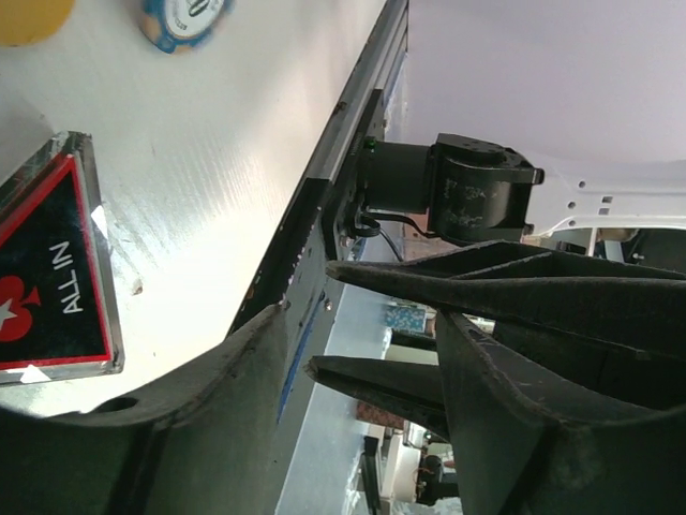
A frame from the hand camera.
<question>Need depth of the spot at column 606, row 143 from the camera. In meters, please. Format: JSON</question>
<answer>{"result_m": 0.664}</answer>
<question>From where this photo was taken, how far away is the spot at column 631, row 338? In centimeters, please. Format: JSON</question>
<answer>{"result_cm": 11.5}</answer>
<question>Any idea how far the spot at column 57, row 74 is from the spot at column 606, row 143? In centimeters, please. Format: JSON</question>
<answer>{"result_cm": 72.8}</answer>
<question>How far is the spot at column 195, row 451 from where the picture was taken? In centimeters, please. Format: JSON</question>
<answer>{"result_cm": 7.0}</answer>
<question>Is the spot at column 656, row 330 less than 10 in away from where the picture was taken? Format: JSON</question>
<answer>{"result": true}</answer>
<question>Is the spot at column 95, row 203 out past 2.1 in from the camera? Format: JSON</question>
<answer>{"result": true}</answer>
